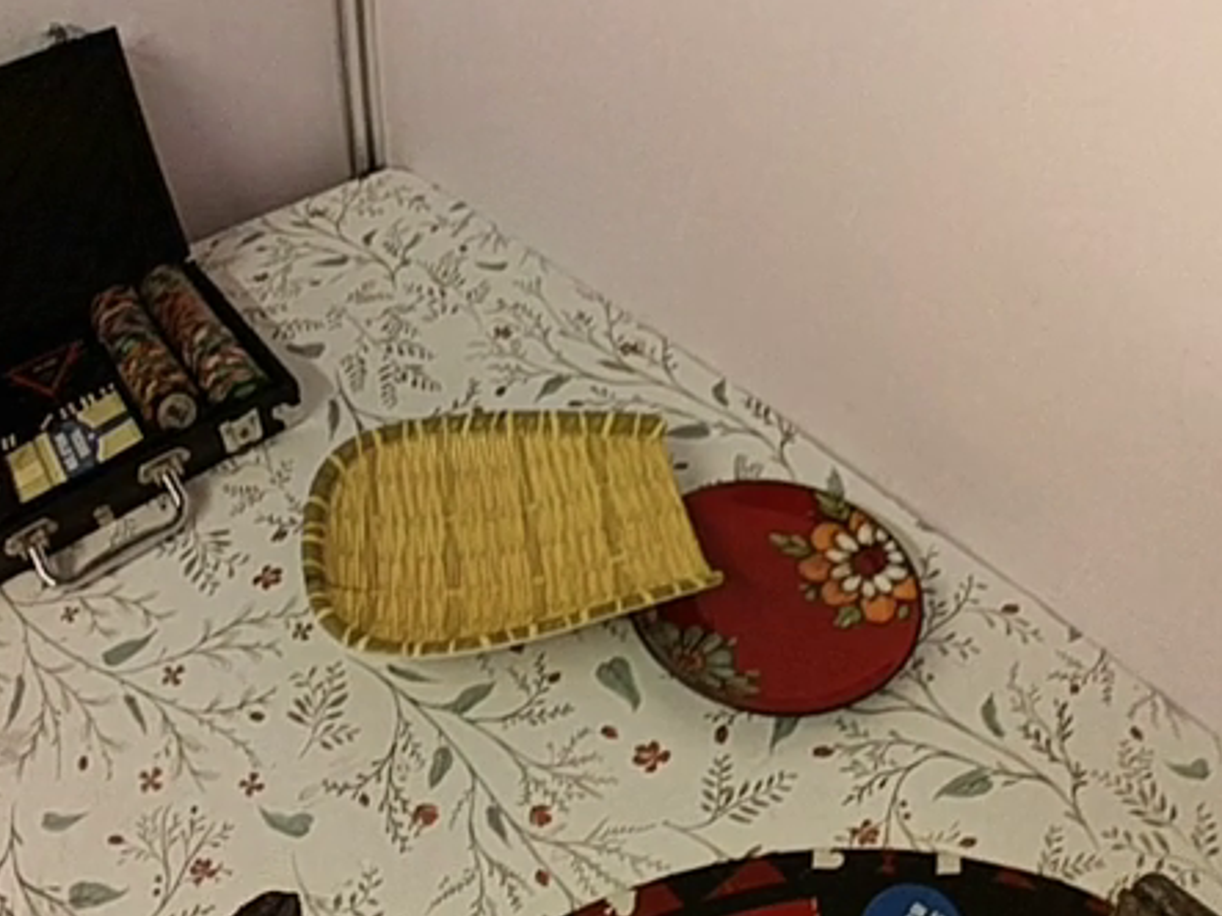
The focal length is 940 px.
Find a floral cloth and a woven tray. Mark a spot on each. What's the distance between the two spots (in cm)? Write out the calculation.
Floral cloth: at (62, 779), depth ≈ 37.6 cm
Woven tray: at (459, 531), depth ≈ 51.2 cm
Gap across the image ≈ 21.9 cm
Depth gap = 51.2 - 37.6 = 13.6 cm
Straight-line distance = √(gap across the image² + depth gap²) = √(21.9² + 13.6²) = 25.8 cm
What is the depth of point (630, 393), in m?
0.622
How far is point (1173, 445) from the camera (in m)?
0.413
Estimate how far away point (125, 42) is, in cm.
63.1
